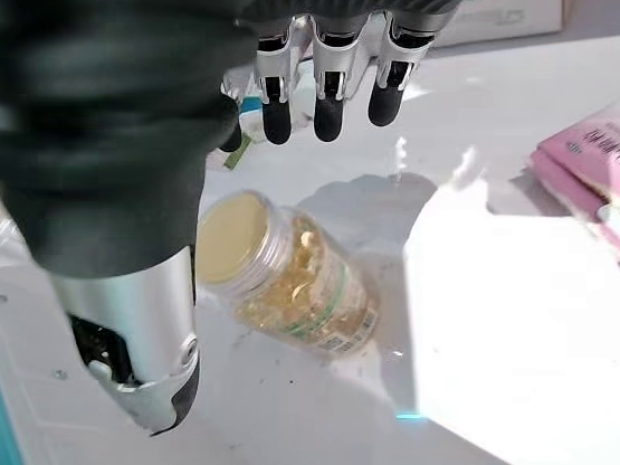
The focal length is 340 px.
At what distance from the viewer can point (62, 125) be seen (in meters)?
0.04

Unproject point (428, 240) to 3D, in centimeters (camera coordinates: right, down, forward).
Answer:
(6.5, 0.4, 18.8)

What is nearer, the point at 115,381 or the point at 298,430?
the point at 115,381

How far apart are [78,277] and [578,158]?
7.02 inches

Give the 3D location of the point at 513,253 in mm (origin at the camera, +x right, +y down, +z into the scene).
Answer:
(97, 10, 164)

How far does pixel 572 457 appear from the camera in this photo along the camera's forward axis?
0.12 m

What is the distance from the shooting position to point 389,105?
5.28 inches

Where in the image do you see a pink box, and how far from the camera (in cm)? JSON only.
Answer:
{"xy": [614, 168], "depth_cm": 13.4}

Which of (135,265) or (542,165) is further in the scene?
(542,165)

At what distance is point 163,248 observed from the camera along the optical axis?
0.06 meters

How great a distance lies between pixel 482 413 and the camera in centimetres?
14.4

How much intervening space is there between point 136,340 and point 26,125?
0.143ft

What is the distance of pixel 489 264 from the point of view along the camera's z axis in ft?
0.55

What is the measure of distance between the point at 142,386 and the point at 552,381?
14.6cm

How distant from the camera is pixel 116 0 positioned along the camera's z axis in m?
0.04

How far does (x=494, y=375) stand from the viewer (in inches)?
5.80

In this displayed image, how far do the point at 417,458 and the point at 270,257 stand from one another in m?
0.11

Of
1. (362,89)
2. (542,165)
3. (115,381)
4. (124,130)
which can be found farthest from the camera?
(362,89)
